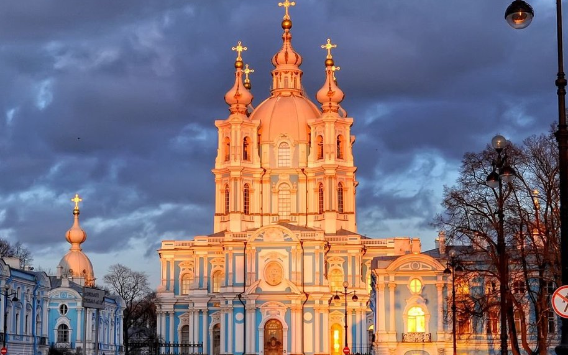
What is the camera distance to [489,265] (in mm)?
66823

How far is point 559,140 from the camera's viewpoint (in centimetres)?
2430

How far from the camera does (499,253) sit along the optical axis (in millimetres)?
42671

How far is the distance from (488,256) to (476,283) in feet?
60.5

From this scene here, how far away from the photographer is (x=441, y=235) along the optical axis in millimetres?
75850

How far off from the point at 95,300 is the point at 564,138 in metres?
12.5

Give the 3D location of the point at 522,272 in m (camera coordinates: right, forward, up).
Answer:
(12.07, 62.13, -4.81)

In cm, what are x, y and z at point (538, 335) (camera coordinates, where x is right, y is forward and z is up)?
(1233, 5952, -764)

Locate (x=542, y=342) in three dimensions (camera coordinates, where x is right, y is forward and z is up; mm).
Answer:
(11717, 55635, -7474)

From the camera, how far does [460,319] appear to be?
6236 centimetres

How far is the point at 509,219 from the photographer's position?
2164 inches

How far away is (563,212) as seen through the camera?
2382 cm

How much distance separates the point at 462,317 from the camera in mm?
60752

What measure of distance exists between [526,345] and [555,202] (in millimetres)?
8421

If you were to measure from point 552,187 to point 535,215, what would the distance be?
2.88 m

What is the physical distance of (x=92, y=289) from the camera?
31.3 meters
